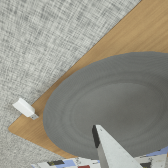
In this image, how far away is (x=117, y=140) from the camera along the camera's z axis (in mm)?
249

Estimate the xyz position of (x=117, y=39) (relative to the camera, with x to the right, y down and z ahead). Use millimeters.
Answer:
(34, -48, 145)

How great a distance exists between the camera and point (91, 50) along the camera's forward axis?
0.148 m

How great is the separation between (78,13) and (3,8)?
0.074 meters

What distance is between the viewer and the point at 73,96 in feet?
0.555

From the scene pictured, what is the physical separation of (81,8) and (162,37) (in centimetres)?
9.0

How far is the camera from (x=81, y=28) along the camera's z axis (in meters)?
0.134

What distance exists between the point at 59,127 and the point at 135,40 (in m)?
0.157

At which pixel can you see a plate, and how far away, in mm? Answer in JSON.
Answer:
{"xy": [127, 103], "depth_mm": 198}

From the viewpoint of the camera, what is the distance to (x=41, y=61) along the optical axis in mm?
147

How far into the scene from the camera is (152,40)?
15.2 centimetres

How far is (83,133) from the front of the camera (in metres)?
0.228

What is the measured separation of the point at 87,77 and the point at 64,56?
0.120 ft

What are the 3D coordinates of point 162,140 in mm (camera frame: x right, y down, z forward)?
(125, 93, 240)

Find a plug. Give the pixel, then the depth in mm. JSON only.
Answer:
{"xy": [25, 108], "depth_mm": 171}

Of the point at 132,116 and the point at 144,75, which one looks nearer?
the point at 144,75

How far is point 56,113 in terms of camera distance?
0.179m
